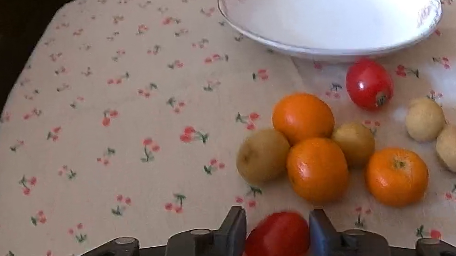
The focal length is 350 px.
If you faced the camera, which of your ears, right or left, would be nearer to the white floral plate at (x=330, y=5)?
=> left
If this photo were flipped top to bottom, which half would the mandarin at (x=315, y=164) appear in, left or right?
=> right
